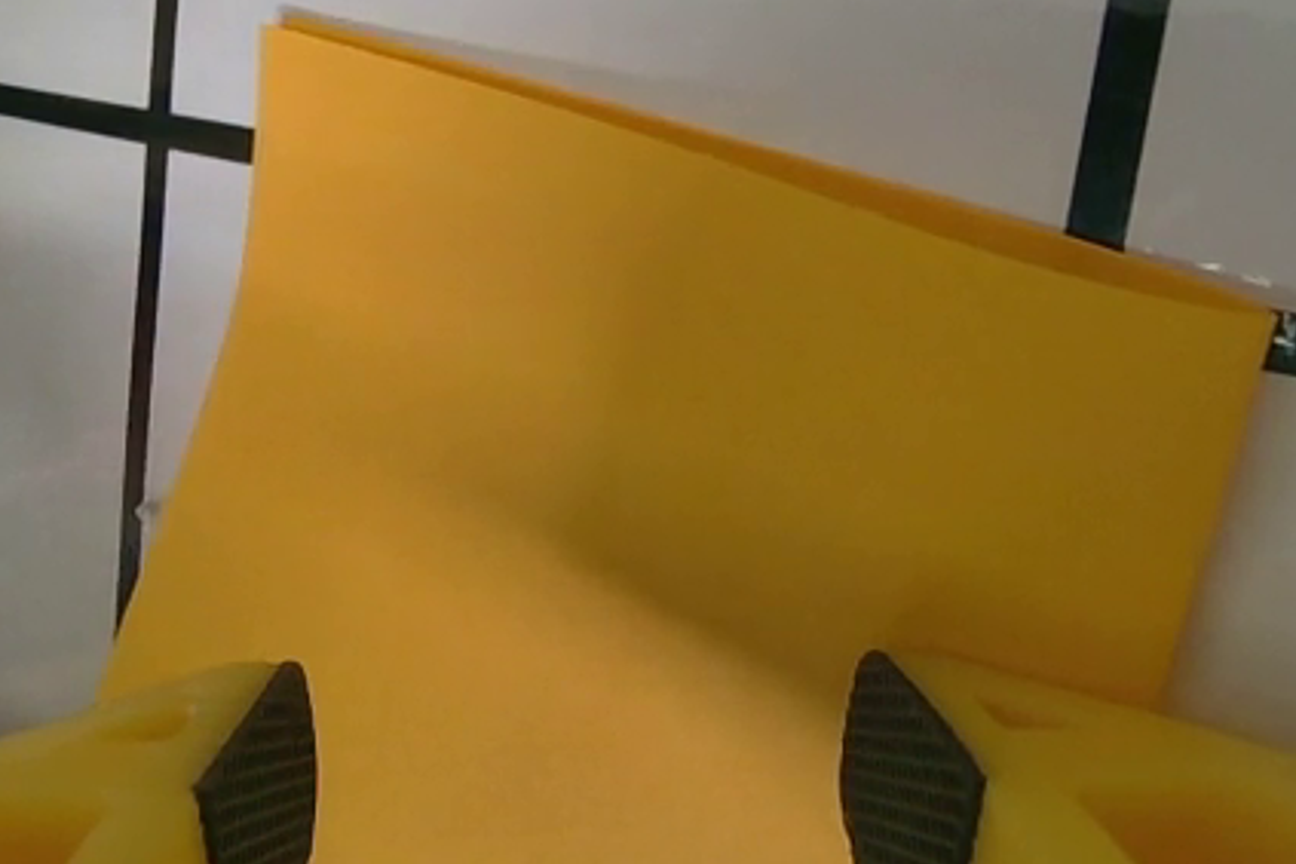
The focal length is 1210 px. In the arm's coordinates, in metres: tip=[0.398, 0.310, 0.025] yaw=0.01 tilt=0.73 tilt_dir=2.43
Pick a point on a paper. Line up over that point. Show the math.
Paper: pixel (617, 418)
Where the gripper would land: (667, 675)
Offset right in the image: about -0.004 m
Offset up in the image: about 0.022 m
Image right, in the arm's axes = (cos(yaw), sin(yaw)) = (cos(0.01), sin(0.01)) = (1.000, 0.010)
Image up, in the arm's axes = (-sin(yaw), cos(yaw)) = (-0.010, 1.000)
Move = offset right * image right + offset up * image up = -0.004 * (1.000, 0.010) + 0.022 * (-0.010, 1.000) = (-0.004, 0.022) m
New position = tip + move = (0.398, 0.310) + (-0.004, 0.022) = (0.394, 0.332) m
Distance to move = sqrt((-0.004)^2 + 0.022^2) = 0.022 m
Already lined up (within 0.02 m)? 0.022 >= 0.02, so no
